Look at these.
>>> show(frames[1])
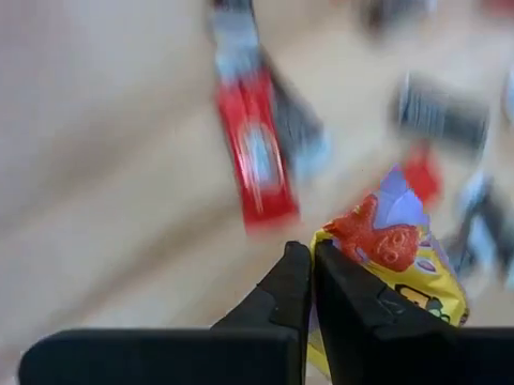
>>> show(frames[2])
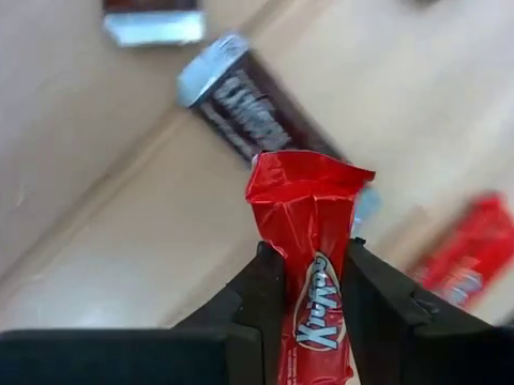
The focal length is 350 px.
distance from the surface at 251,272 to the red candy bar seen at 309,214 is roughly 2.2 cm
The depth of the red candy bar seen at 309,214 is 9.2 cm.
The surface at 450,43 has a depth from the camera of 14.0 cm.
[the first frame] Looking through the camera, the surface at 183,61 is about 23.0 cm away.
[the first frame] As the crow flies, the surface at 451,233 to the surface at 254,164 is 15.6 cm.
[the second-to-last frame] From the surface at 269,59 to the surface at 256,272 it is 14.4 cm.
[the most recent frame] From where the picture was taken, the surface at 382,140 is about 14.4 cm away.
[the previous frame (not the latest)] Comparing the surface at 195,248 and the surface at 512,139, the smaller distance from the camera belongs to the surface at 195,248.
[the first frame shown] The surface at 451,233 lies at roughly 24.7 cm from the camera.
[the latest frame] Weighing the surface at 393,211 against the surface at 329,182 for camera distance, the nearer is the surface at 329,182.
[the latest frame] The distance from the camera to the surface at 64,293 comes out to 14.1 cm.
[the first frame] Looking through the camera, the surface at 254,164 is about 22.2 cm away.
